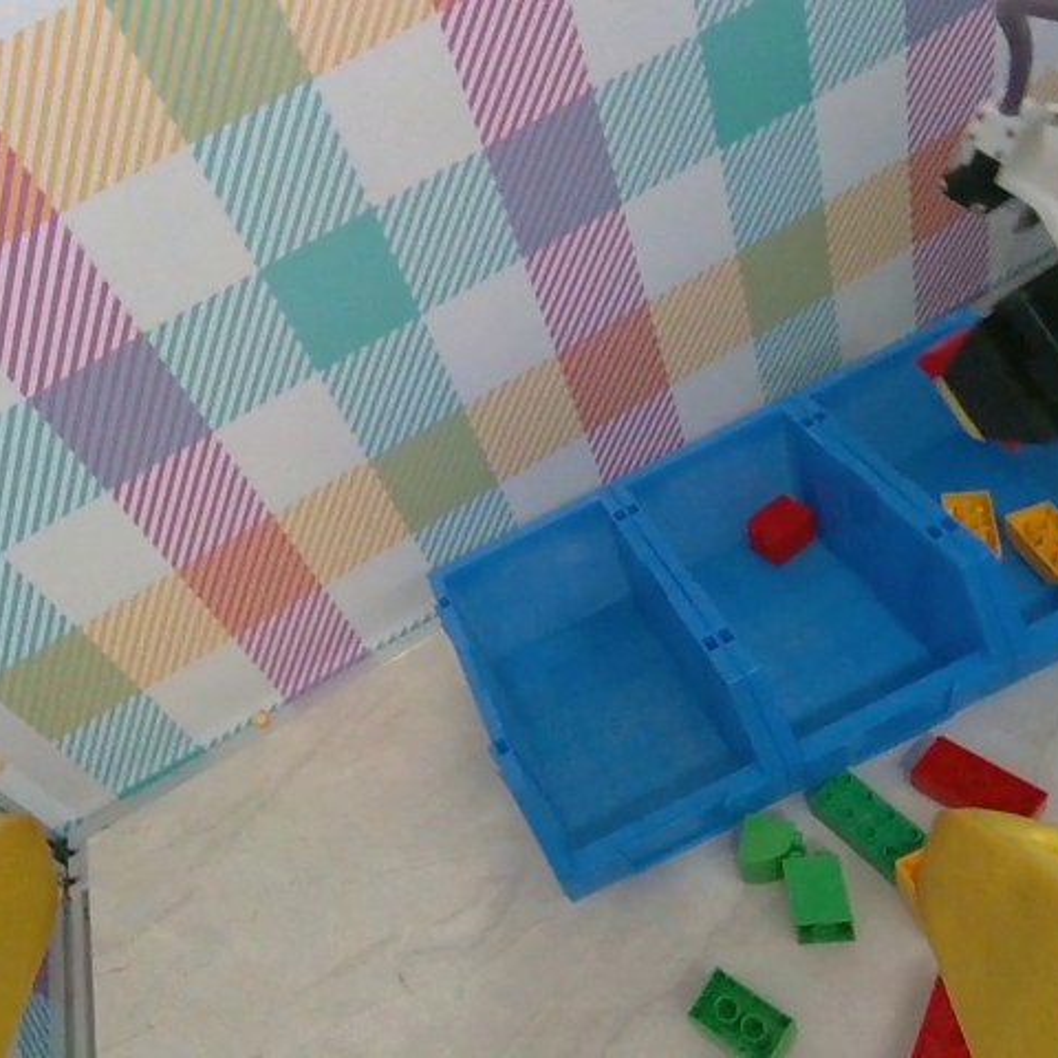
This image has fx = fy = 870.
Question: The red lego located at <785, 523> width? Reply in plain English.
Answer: The red lego located at <785, 523> measures 5.0 centimetres across.

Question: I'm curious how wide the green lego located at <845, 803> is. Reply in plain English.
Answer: The width across the green lego located at <845, 803> works out to 3.5 centimetres.

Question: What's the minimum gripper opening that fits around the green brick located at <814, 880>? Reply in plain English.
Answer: In reality, the green brick located at <814, 880> is 3.2 centimetres wide.

